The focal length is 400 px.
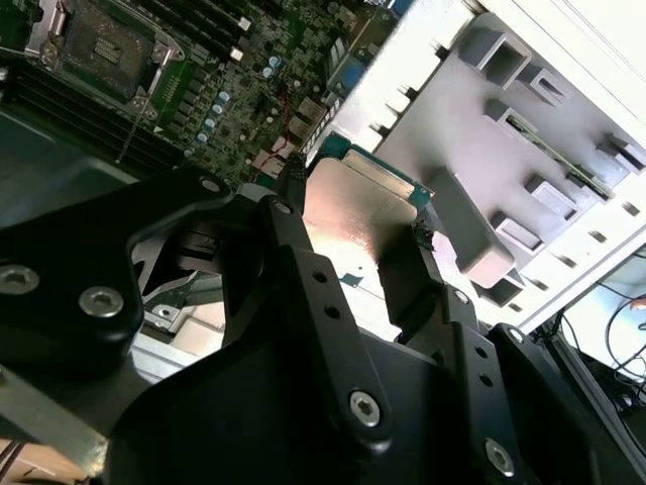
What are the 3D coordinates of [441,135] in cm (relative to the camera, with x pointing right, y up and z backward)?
(10.9, 9.5, -36.2)

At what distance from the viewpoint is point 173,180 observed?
100 millimetres

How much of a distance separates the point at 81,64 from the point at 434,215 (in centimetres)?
33.4

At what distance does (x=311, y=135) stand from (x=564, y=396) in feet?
0.880

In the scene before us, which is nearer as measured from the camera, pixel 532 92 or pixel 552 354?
pixel 532 92

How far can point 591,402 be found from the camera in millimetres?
1140

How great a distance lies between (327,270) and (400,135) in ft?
0.982

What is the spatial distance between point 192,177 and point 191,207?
0.53 inches

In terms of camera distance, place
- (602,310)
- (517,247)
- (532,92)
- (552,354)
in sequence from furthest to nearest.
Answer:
(602,310) > (552,354) > (517,247) > (532,92)

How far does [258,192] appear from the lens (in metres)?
0.122

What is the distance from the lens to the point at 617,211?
1.351 ft

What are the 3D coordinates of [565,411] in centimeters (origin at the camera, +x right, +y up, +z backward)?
(5.5, -3.8, -8.8)

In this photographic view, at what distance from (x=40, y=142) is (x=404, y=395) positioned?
371mm

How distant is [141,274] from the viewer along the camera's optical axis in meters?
0.089

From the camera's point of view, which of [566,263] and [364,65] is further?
[566,263]

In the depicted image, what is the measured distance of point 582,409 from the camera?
0.302 ft

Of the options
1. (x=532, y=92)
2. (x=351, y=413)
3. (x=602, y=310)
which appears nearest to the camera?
(x=351, y=413)

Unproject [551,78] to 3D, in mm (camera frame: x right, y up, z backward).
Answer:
(183, 129, -314)

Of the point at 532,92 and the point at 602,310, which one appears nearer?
the point at 532,92

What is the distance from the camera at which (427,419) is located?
0.243ft

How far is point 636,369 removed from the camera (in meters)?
1.597

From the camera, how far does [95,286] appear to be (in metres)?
0.066

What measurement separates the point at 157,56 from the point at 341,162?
0.807 ft
